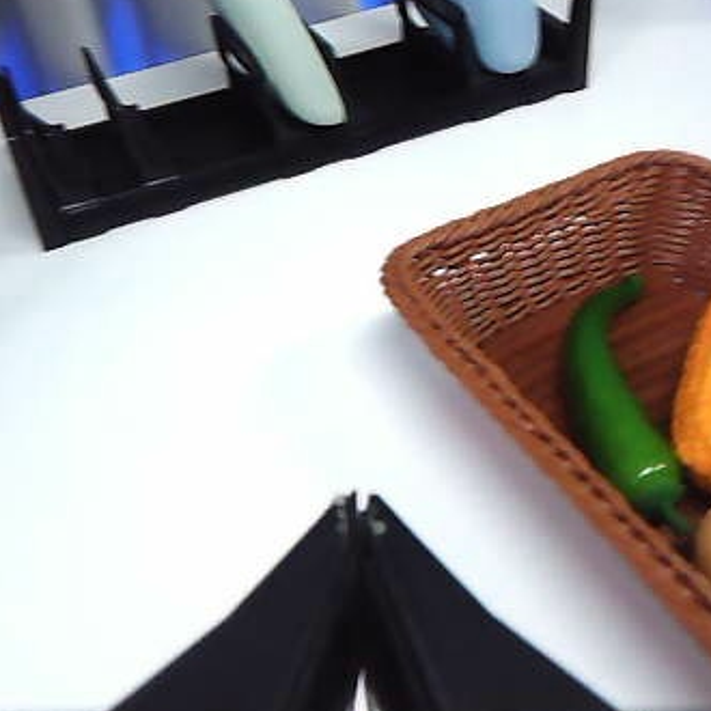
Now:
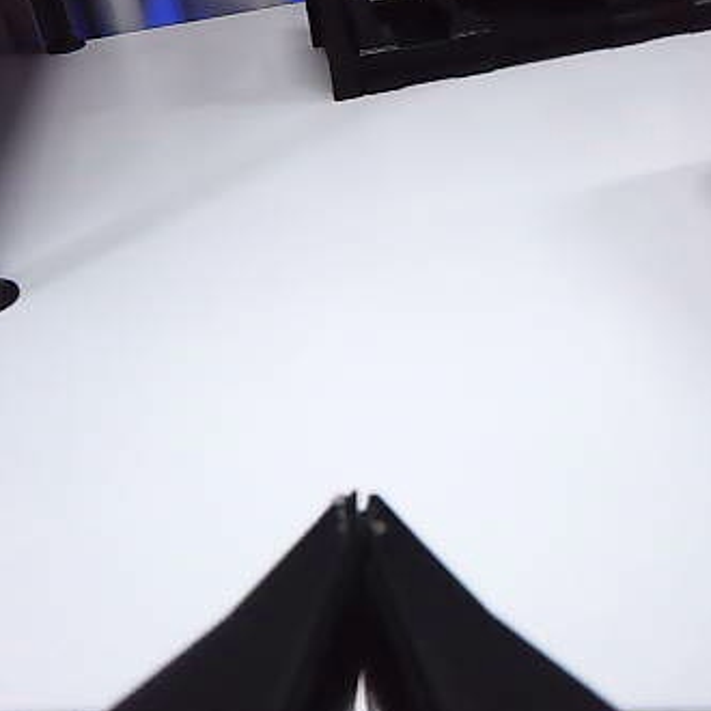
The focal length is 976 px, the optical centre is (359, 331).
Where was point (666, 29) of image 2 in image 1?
[330, 157]
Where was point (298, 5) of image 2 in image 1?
out of view
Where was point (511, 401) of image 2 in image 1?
[208, 601]
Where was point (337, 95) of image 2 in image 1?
[43, 245]
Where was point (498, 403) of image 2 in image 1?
[198, 604]
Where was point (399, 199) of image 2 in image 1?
[109, 377]
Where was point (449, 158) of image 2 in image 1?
[150, 323]
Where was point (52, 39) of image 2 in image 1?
out of view
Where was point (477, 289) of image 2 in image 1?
[179, 481]
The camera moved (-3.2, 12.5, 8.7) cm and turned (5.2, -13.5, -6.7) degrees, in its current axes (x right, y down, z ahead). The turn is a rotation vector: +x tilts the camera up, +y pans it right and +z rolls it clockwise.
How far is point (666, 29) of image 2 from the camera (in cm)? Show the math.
Same point in image 1: (330, 157)
Lens distortion: small
Corrected for the turn = (330, 157) rotated by (-5.2, 13.5, 6.7) degrees = (577, 256)
Parallax in y = 256 - 29 = 227 px
Pixels from centre = 256 - 331 = -75 px
Depth = (focal length * move down - pixels from centre * move ahead) / parallax = (976 * 12.5 - (-75) * 8.7) / 227 = (12200 - (-652.5)) / 227 = 12852.5 / 227 = 56.6 cm
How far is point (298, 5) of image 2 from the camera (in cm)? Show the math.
Same point in image 1: out of view, so can't triangulate
Depth by eye: about 73.2 cm
